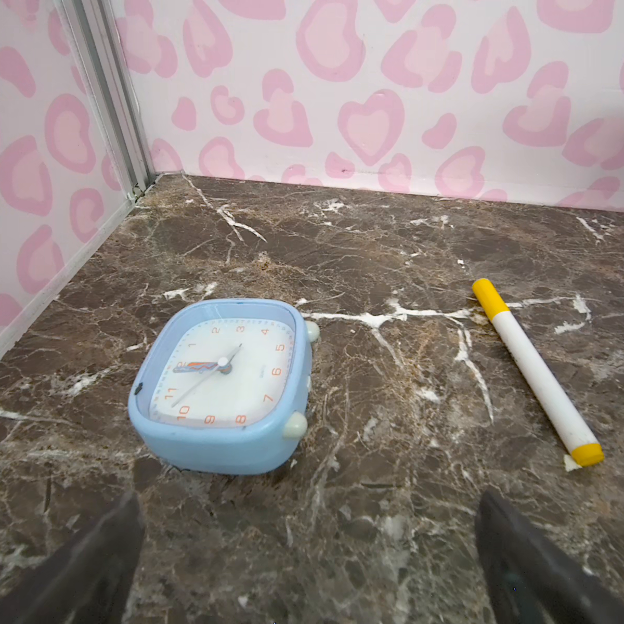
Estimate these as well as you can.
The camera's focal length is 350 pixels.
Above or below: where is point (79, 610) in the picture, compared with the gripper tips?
Point (79, 610) appears below the gripper tips in the picture.
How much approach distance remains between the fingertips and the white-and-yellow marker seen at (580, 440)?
80 millimeters more.
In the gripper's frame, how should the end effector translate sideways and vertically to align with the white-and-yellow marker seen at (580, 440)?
It's 155 millimeters to the right and 59 millimeters down.
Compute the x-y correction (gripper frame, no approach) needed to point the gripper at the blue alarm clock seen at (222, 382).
In the end effector's frame, pointing the fingers straight at the blue alarm clock seen at (222, 382) calls for a shift of 42 millimeters to the left and 27 millimeters down.
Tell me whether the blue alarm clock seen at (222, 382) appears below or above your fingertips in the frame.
In the frame, the blue alarm clock seen at (222, 382) is above the fingertips.
